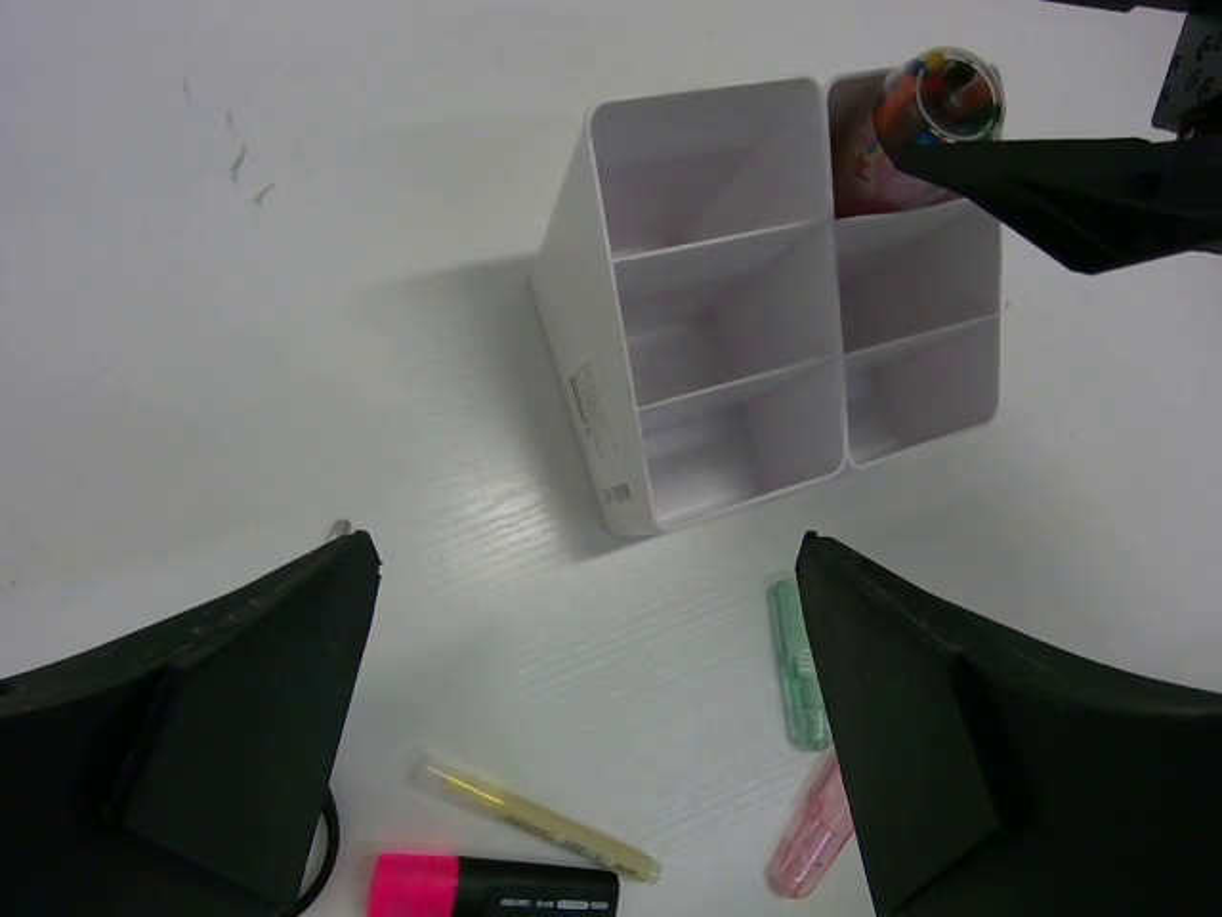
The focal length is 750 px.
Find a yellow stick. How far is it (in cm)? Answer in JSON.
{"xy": [543, 820], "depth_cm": 32.5}
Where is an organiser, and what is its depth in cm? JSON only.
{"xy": [592, 413], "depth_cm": 32.7}
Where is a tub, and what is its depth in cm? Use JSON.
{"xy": [934, 107], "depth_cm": 26.9}
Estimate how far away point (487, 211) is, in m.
0.371
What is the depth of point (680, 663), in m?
0.362
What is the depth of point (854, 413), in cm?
41.7
